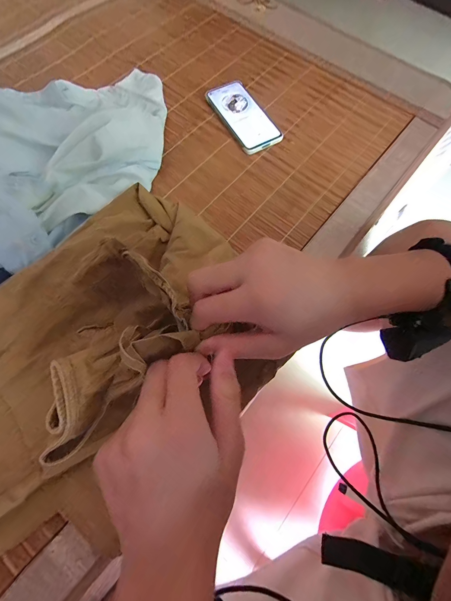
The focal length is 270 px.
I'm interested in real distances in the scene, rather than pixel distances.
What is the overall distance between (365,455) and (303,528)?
0.377 m

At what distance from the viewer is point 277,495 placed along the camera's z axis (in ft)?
2.327

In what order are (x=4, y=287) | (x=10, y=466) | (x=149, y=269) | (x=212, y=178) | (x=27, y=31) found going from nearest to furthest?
1. (x=149, y=269)
2. (x=10, y=466)
3. (x=4, y=287)
4. (x=212, y=178)
5. (x=27, y=31)

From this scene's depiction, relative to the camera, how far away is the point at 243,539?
64.9 cm

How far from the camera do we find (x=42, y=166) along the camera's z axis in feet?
1.328

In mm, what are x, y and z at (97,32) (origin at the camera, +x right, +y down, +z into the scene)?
(-260, -545, 543)

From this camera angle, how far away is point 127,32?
0.549m

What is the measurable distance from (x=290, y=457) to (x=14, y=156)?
0.890 metres

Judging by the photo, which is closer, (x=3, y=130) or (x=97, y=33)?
(x=3, y=130)

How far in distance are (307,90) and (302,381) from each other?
0.682m

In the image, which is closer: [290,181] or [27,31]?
[290,181]

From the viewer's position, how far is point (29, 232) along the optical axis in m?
0.344

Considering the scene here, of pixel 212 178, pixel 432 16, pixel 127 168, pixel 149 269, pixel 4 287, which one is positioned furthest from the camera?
pixel 432 16

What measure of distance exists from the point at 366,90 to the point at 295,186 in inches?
10.61

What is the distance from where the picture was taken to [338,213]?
42.0 cm

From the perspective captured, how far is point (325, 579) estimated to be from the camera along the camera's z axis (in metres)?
0.323

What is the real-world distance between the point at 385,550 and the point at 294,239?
0.417m

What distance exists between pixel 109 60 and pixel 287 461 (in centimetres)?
102.7

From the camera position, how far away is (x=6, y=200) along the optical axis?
1.094 feet

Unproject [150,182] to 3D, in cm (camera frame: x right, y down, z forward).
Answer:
(-11.6, -18.4, 41.7)

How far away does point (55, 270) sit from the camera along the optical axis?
33.5cm

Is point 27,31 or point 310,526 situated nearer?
point 27,31

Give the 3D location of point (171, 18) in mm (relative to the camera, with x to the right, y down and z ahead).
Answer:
(-119, -619, 587)
